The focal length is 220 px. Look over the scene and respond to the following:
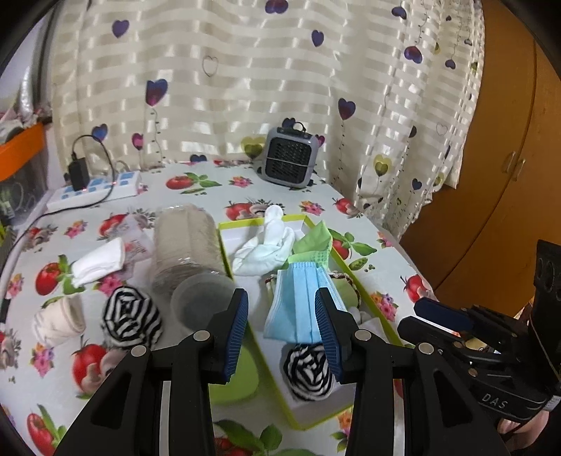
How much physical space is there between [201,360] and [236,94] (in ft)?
1.800

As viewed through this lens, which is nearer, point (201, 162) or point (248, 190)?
point (248, 190)

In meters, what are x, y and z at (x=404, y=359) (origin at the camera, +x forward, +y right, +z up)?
(0.063, 0.047, -0.046)

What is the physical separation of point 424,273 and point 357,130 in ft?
2.597

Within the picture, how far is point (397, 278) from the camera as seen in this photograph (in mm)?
336

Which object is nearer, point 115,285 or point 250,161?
point 115,285

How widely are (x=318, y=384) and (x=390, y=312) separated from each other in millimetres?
169

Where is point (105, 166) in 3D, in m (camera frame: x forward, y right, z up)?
(0.409, -0.462, 0.190)

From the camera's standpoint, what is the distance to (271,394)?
0.177m

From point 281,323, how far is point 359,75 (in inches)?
24.21

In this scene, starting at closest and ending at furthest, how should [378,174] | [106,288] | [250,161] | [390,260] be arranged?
[106,288], [390,260], [250,161], [378,174]

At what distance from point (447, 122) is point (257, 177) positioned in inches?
29.14

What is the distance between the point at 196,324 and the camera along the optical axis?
0.165 meters

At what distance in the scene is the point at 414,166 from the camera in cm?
74.4

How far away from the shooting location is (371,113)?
47.3cm

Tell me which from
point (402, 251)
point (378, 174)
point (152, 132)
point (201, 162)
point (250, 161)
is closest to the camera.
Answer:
point (152, 132)

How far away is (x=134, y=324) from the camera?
17.7 centimetres

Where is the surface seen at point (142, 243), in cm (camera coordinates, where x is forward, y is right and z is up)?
(24.7, -18.4, -0.7)

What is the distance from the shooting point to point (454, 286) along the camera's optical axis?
75.3cm

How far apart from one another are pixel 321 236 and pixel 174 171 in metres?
0.413

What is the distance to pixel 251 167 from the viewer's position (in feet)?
1.851

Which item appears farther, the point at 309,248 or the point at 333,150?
the point at 333,150

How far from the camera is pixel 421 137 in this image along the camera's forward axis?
0.657 meters
